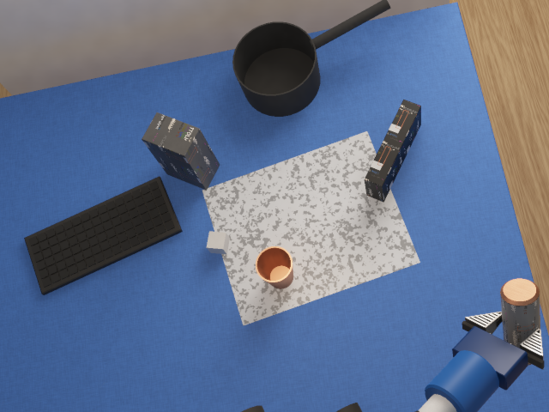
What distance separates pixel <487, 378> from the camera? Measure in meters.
1.08 metres

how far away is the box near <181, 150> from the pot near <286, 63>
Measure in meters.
0.36 metres

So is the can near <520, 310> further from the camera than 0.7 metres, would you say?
yes

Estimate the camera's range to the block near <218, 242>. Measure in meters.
1.58 metres

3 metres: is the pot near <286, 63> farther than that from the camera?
no

